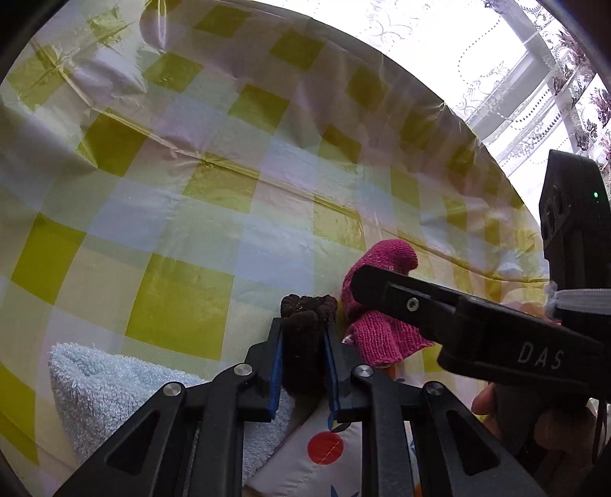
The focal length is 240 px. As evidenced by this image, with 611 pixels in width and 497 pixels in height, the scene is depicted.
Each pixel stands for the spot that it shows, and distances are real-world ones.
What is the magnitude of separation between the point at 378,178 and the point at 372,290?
22.2cm

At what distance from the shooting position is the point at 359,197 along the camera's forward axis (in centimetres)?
25.5

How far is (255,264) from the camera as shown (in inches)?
6.22

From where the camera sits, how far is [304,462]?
0.280 feet

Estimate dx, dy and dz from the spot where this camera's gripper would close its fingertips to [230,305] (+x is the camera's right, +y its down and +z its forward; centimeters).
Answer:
(-4.2, -0.9, 0.5)

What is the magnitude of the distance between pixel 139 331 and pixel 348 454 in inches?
4.99

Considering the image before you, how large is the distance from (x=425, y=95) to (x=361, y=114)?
0.129m

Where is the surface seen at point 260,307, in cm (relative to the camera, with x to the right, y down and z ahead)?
(-2.5, 2.7, 14.4)

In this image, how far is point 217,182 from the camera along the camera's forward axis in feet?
0.584

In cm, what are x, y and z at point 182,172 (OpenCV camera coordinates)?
(-9.8, -7.5, 16.6)

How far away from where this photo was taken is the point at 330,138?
261mm

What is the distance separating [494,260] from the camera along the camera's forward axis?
33.2 centimetres

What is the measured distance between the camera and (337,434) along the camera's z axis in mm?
98

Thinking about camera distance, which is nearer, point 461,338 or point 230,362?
point 461,338

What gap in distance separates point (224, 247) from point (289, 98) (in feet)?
0.655

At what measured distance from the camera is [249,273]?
6.02 inches

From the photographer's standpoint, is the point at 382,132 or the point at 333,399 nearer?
the point at 333,399

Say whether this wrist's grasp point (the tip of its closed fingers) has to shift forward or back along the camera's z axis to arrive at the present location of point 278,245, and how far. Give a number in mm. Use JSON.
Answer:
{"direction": "forward", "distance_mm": 44}

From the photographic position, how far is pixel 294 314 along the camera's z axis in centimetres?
10.7

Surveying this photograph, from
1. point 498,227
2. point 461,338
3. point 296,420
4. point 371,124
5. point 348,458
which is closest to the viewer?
point 461,338

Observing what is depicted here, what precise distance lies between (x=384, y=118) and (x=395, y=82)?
0.065m

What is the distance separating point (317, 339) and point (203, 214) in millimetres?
119

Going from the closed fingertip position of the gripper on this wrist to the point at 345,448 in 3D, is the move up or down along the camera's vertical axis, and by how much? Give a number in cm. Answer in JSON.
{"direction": "down", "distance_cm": 5.8}

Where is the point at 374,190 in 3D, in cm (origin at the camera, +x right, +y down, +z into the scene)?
(9.0, -9.0, 27.3)

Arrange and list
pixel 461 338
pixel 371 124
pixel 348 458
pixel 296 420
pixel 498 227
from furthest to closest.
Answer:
pixel 498 227 > pixel 371 124 > pixel 296 420 > pixel 348 458 > pixel 461 338

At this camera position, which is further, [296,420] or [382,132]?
[382,132]

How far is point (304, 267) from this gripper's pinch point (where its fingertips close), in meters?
0.055
